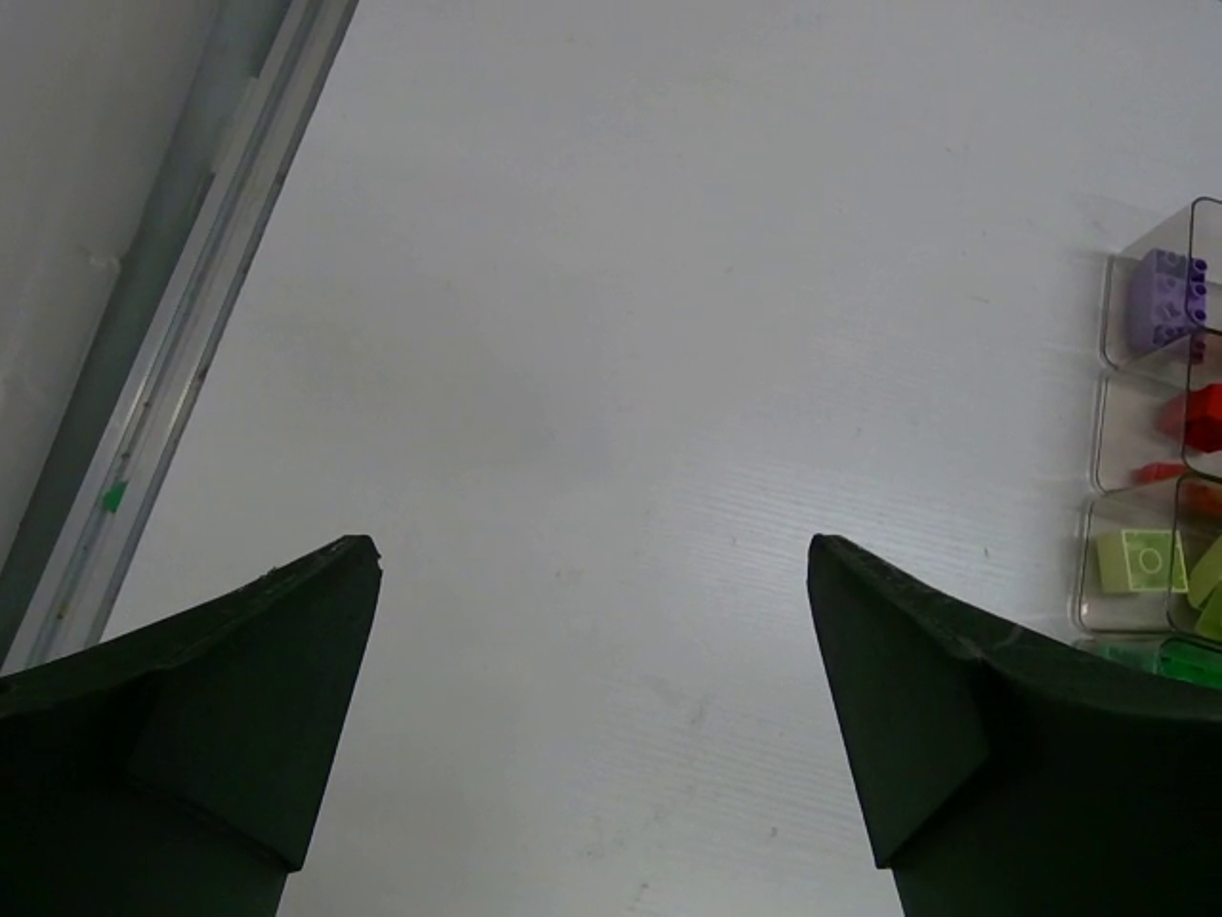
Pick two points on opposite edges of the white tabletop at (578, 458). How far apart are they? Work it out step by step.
Actual size ≈ 48.6 cm
Endpoints: (174, 458), (1087, 458)
Size in the image = 1087 - 174 = 913 px
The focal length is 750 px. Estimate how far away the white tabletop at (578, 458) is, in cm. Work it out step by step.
Depth = focal length * actual size / size in the image = 750 * 48.6 / 913 = 39.9 cm
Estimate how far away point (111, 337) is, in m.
0.431
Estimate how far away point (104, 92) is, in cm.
39.8
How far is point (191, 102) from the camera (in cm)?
47.0
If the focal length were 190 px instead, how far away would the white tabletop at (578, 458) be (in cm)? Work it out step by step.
Depth = focal length * actual size / size in the image = 190 * 48.6 / 913 = 10.1 cm
